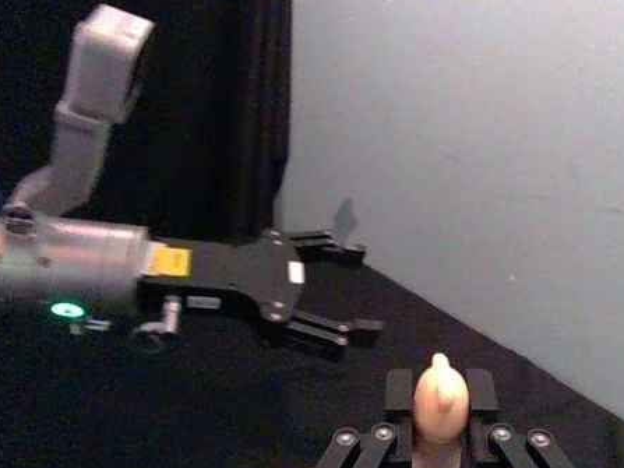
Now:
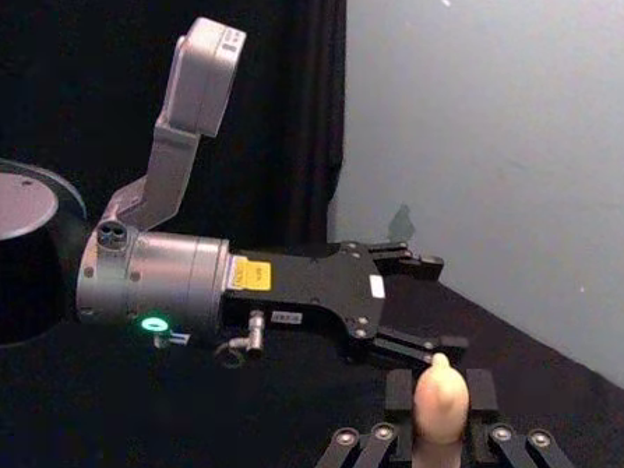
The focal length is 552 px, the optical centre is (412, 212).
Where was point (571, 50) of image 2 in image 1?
[502, 46]
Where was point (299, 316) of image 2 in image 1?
[216, 301]
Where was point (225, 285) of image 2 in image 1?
[140, 271]
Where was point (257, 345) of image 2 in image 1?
[171, 329]
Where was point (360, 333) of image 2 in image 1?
[275, 316]
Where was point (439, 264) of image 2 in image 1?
[361, 252]
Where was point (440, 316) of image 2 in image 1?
[377, 305]
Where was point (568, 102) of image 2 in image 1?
[500, 97]
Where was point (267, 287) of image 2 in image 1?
[184, 272]
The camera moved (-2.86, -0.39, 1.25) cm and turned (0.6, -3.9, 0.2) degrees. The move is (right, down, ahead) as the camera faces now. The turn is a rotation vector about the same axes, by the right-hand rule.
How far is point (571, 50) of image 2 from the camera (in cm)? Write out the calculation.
In image 1: (502, 46)
Lens distortion: small
With the camera's turn undone = (502, 46) rotated by (-0.6, 3.9, -0.2) degrees = (540, 50)
Shift in x = 540 − 571 = -31 px
Pixels from centre = 540 − 412 = 128 px
Depth = (focal length × move right − pixels from centre × move ahead) ÷ shift = (552 × (-2.86) − 128 × 1.25) ÷ (-31) = (-1578.72 − 160) ÷ (-31) = -1738.72 ÷ (-31) = 56.1 cm
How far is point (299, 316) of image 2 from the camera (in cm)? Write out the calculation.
In image 1: (216, 301)
Lens distortion: small
With the camera's turn undone = (216, 301) rotated by (-0.6, 3.9, -0.2) degrees = (257, 306)
Shift in x = 257 − 299 = -42 px
Pixels from centre = 257 − 412 = -155 px
Depth = (focal length × move right − pixels from centre × move ahead) ÷ shift = (552 × (-2.86) − (-155) × 1.25) ÷ (-42) = (-1578.72 − (-193.75)) ÷ (-42) = -1384.97 ÷ (-42) = 33.0 cm
